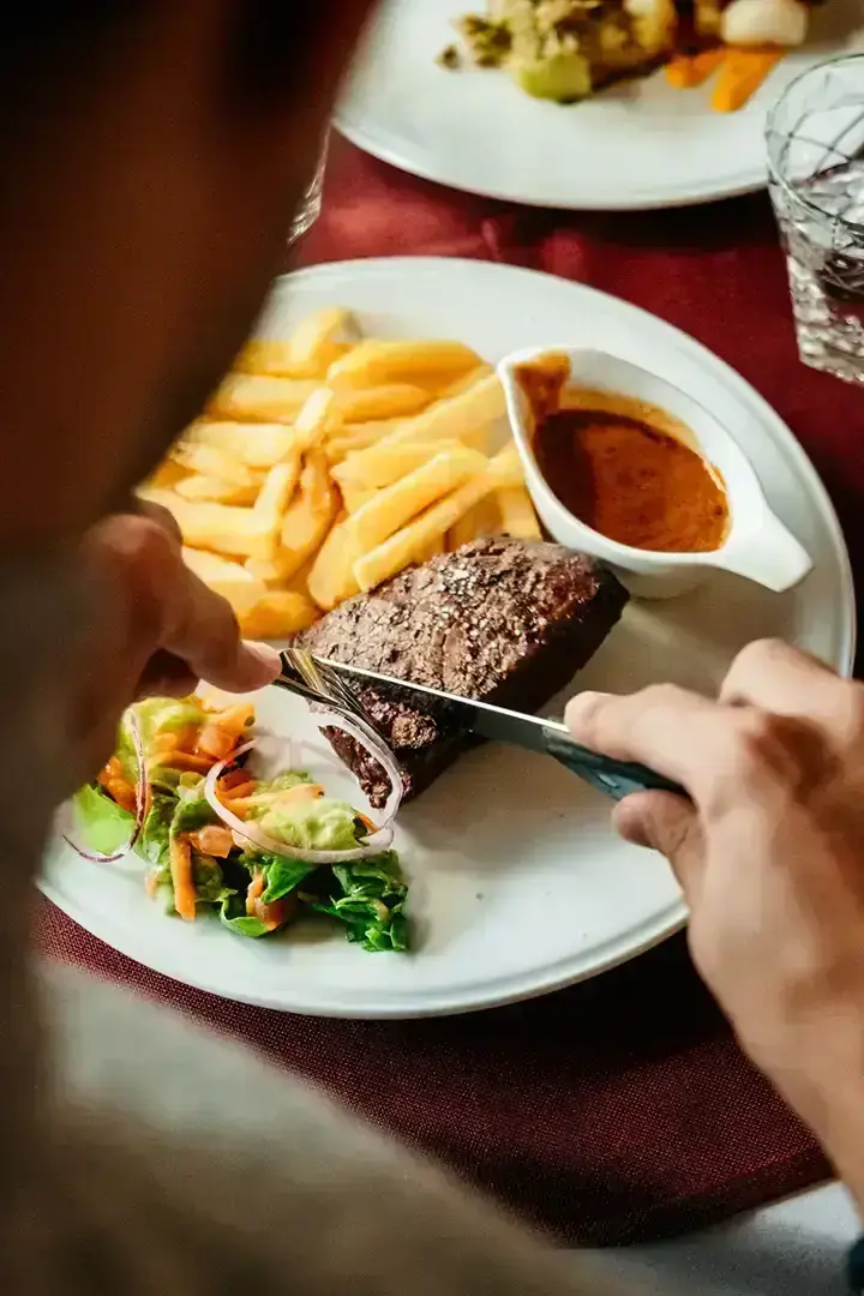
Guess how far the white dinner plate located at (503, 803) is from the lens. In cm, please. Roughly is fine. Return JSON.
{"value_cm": 60}
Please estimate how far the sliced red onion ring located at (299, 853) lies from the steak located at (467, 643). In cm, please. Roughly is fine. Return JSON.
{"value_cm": 9}
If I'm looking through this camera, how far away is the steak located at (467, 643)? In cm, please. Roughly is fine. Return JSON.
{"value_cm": 61}
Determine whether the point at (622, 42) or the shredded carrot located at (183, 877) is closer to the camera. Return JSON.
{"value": "shredded carrot located at (183, 877)"}
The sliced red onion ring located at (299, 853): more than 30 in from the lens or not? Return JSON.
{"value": false}
